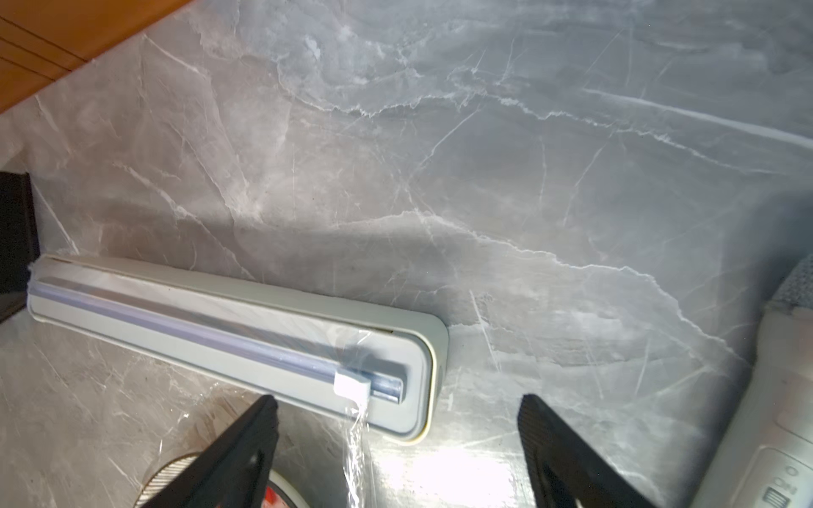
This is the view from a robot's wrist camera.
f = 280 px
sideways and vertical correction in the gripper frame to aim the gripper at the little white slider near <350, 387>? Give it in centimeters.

Left 2.6cm; down 4.0cm.

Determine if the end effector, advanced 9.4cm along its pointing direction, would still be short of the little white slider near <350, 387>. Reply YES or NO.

NO.

